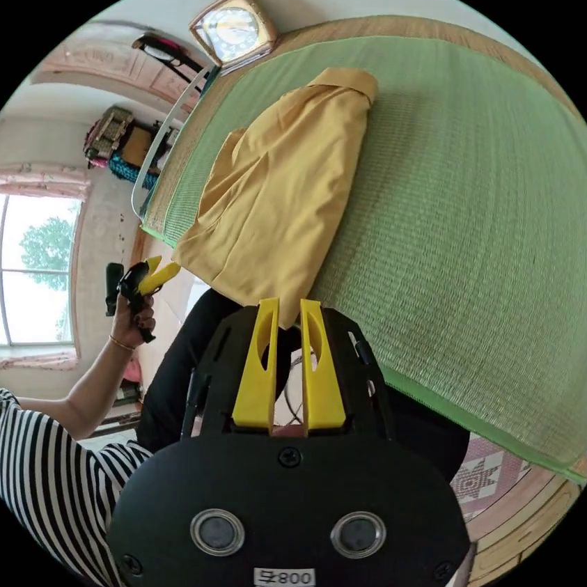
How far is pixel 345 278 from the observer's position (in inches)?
9.00

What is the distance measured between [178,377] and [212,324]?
92mm

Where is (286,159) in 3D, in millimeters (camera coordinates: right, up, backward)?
(-9, 193, -247)

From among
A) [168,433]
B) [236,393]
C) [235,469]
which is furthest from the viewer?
[168,433]

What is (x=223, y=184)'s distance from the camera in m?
0.319

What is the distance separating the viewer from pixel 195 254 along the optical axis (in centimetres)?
33.0

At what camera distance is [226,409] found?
0.058 metres

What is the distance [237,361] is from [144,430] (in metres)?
0.306

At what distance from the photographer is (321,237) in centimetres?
22.7

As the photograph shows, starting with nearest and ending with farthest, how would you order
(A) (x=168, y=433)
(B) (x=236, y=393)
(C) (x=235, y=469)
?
(C) (x=235, y=469) → (B) (x=236, y=393) → (A) (x=168, y=433)

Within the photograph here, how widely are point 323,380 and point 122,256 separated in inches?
128.44

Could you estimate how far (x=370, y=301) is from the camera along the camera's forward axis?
211 millimetres

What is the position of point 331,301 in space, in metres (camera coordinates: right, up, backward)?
(0.046, -0.010, -0.234)

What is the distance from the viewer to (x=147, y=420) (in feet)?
0.686

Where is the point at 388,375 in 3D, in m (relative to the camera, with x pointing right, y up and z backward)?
(0.105, -0.088, -0.187)

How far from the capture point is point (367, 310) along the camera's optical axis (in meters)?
0.211

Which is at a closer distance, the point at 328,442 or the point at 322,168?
the point at 328,442

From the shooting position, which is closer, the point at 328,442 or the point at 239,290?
the point at 328,442

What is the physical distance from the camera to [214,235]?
312mm

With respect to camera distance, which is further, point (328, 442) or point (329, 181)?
point (329, 181)

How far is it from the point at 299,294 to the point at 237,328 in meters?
0.148

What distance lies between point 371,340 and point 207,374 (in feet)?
0.601
